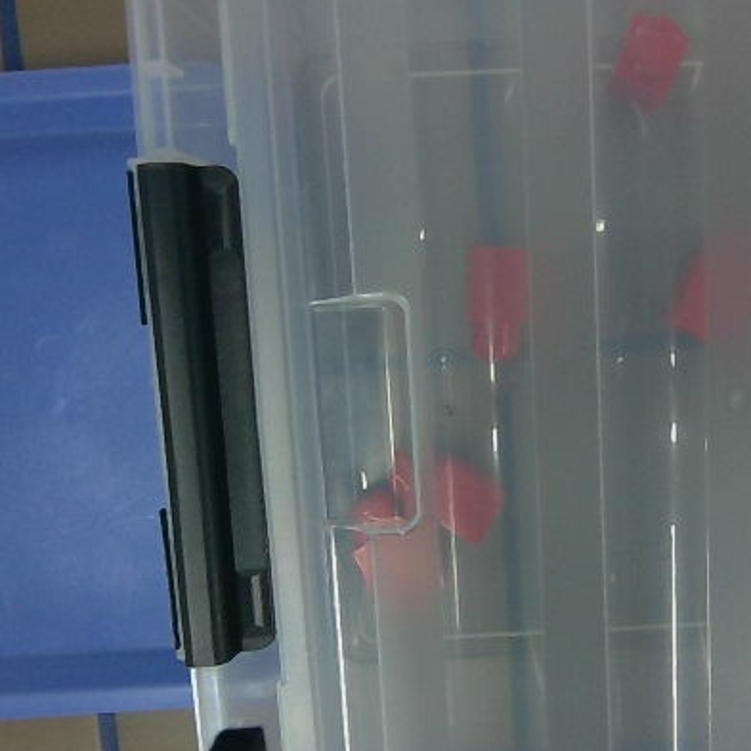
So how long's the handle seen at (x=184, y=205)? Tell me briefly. Roughly 6.8 inches at its longest.
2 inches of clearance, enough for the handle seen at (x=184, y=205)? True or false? true
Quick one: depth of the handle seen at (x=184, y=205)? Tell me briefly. Estimated at 11.7 inches.
